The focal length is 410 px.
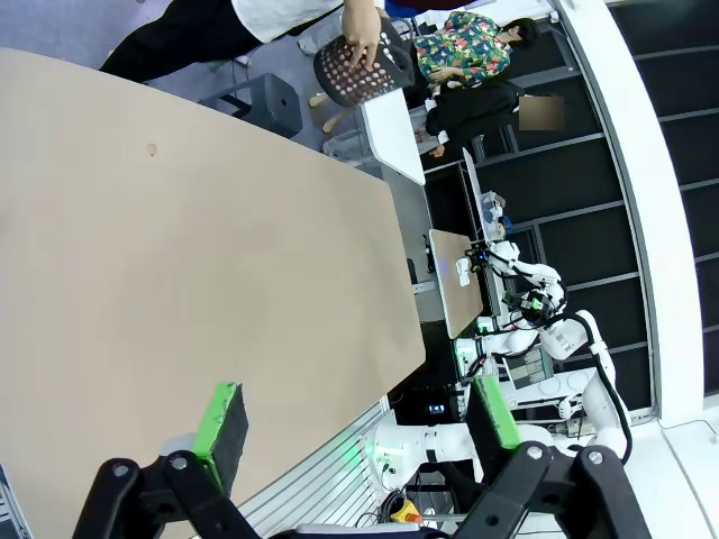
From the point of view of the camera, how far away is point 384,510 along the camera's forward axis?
1.10 metres

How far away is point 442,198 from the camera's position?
4247mm

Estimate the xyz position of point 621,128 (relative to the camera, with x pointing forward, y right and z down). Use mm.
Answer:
(3665, 2930, -1640)

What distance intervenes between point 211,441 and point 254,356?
0.50 metres

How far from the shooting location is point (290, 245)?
2.415ft

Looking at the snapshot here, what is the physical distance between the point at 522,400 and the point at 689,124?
366.2 centimetres

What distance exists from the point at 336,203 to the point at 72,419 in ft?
2.41

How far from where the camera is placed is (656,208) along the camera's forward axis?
3.62 meters

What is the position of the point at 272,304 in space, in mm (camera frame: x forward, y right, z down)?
(655, -140, 47)

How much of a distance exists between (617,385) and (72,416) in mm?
5208

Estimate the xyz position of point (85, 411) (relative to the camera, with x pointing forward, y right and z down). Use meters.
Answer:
(0.334, -0.277, 0.138)

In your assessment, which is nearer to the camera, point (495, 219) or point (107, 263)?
point (107, 263)

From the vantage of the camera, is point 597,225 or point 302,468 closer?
point 302,468

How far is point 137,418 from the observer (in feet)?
1.28

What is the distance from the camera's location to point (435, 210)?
14.074 ft

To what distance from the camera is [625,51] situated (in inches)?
136.78

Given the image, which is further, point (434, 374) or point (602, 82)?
point (602, 82)

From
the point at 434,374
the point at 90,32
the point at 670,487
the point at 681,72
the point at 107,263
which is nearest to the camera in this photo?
the point at 107,263

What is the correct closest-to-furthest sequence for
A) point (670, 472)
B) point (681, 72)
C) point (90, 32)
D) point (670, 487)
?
point (90, 32) → point (670, 487) → point (670, 472) → point (681, 72)

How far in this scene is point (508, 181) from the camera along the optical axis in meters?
4.41

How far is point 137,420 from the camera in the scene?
38.9cm

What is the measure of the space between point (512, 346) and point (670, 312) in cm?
313.5

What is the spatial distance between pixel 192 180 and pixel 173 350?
24.4 cm
